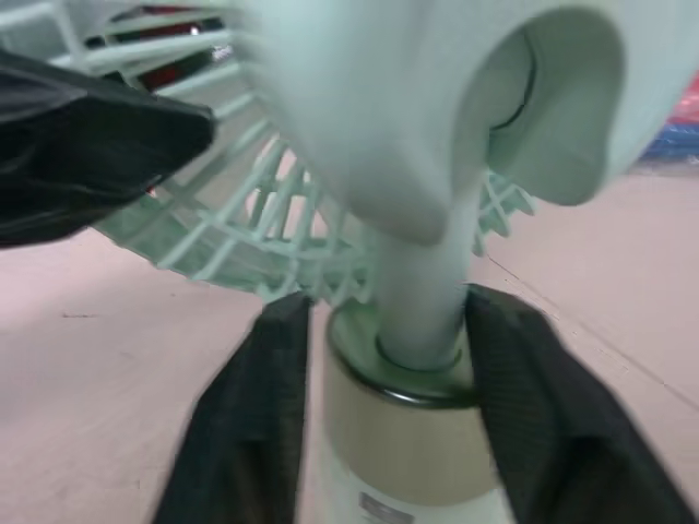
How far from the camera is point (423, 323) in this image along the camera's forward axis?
0.086 metres

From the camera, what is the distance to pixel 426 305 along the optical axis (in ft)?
0.272

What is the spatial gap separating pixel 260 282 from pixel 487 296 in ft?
0.156

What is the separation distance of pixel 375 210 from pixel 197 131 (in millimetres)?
31

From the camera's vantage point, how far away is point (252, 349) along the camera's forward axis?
71 mm

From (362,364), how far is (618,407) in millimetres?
50

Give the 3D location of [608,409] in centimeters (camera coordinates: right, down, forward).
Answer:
(3.7, 2.1, 6.1)

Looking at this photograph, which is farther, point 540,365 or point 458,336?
point 458,336

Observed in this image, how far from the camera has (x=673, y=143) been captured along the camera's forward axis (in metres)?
0.289

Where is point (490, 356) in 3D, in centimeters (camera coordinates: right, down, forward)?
(2.5, 1.6, 7.8)

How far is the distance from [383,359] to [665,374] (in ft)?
0.545

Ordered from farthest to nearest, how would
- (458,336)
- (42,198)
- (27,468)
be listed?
(27,468), (458,336), (42,198)

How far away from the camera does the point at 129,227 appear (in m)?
0.079

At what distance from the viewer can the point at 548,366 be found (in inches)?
2.54

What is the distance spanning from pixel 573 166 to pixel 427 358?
47mm

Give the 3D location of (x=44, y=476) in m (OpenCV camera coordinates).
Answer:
(-0.142, 0.098, 0.198)

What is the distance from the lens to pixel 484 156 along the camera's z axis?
6.6 cm

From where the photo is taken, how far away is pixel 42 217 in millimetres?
62

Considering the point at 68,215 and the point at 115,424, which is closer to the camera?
the point at 68,215

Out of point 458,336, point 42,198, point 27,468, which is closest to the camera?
point 42,198

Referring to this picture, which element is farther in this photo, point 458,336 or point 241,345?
point 458,336

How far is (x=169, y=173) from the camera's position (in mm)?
68

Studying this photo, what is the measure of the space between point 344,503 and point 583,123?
0.369 feet
